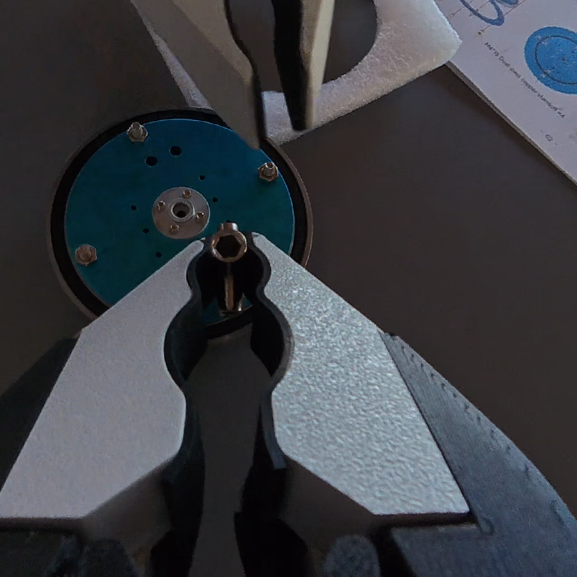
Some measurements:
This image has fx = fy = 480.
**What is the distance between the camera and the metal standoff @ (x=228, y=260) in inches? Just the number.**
5.0

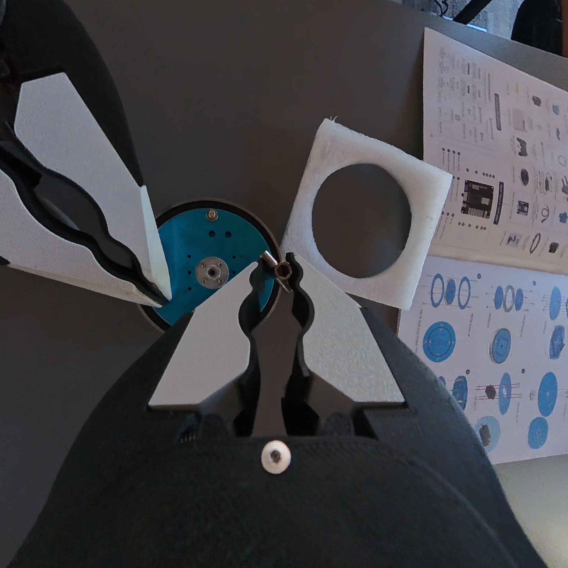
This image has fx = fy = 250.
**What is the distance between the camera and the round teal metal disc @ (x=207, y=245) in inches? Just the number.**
6.1

